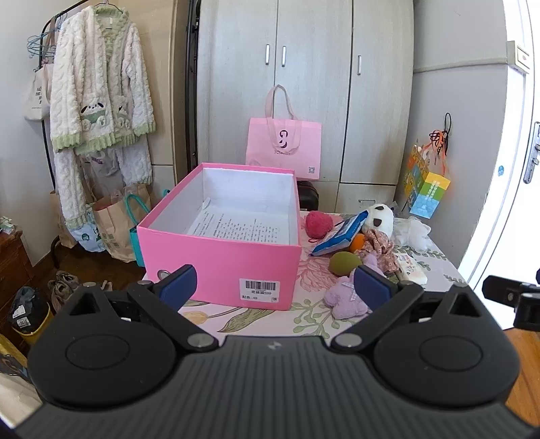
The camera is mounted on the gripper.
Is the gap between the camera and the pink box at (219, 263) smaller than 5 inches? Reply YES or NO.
NO
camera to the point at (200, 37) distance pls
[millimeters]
902
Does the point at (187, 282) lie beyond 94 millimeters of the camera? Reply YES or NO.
YES
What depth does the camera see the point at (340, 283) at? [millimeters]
330
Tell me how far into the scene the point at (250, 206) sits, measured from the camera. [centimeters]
56.0
